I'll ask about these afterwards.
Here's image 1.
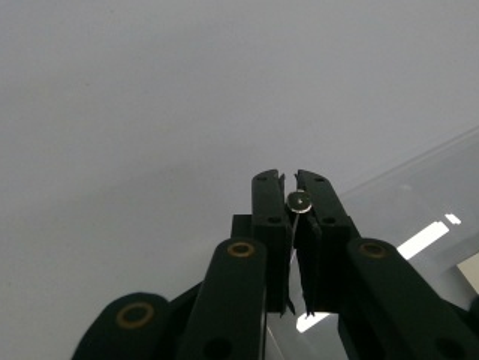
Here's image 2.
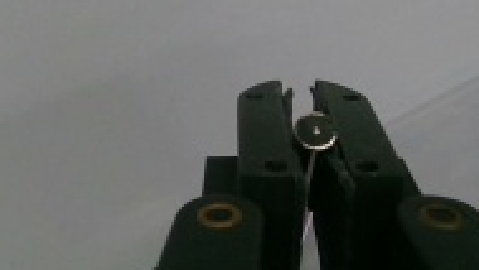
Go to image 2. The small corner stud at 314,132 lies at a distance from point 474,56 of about 9 centimetres.
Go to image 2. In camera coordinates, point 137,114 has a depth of 15 centimetres.
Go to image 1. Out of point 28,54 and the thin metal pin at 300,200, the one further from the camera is point 28,54.
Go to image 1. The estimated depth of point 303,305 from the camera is 11 centimetres.
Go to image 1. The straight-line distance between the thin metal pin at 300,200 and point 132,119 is 10 centimetres.
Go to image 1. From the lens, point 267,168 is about 15 centimetres away.
